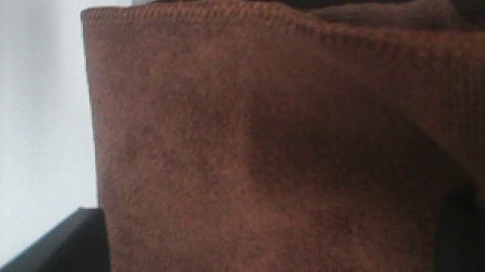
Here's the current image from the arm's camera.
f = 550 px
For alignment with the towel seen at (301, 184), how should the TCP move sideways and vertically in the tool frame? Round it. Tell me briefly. Correction is 1 centimetre to the right and 0 centimetres up.
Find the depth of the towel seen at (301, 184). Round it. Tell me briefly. Its depth is about 14 centimetres.
